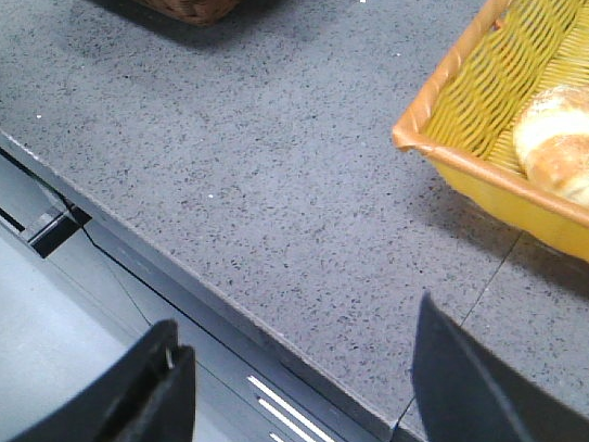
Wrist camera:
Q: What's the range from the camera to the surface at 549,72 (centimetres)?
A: About 39.8 centimetres from the camera.
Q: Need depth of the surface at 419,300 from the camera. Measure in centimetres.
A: About 30.9 centimetres.
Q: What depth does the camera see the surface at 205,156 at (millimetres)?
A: Maybe 380 millimetres.
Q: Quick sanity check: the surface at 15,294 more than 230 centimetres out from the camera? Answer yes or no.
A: no
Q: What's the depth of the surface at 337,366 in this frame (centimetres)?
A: About 29.0 centimetres from the camera.
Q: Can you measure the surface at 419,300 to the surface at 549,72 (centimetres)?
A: ~21.4 centimetres
